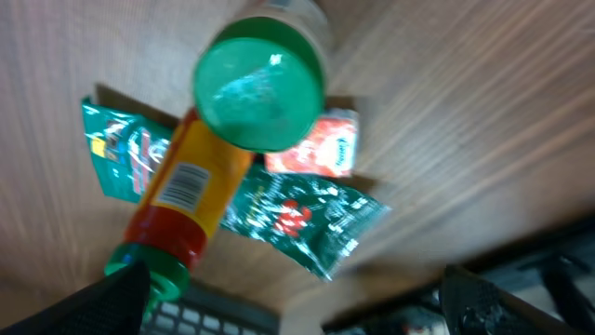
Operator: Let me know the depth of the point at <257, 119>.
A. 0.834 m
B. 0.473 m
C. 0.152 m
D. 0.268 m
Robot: C
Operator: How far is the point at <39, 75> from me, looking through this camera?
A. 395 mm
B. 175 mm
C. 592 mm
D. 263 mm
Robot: D
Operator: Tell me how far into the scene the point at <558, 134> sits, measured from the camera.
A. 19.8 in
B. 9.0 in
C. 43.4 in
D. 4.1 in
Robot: B
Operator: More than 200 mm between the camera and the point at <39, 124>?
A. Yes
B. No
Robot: A
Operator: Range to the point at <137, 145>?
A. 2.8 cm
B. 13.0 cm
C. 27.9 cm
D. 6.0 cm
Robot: C
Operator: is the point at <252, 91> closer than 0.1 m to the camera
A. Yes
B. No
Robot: B
